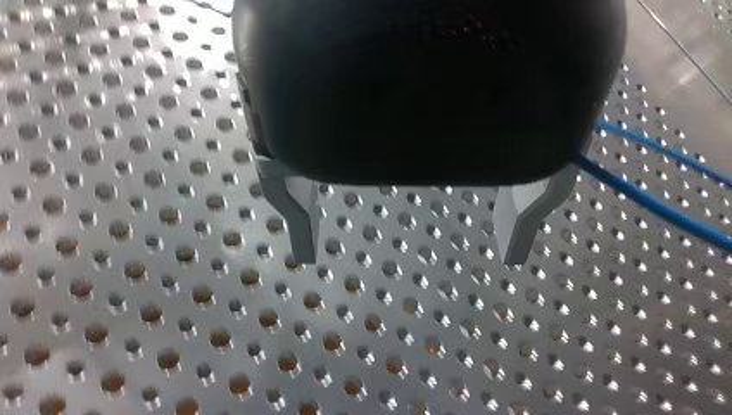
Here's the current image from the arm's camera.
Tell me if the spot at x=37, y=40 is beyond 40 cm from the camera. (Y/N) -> N.
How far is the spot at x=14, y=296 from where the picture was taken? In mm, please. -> 196 mm.
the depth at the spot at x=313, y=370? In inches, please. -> 8.3 in.
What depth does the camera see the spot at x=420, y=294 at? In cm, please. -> 23.9 cm.
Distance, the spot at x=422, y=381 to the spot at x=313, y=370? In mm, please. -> 46 mm.
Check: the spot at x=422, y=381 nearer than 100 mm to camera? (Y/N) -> N.
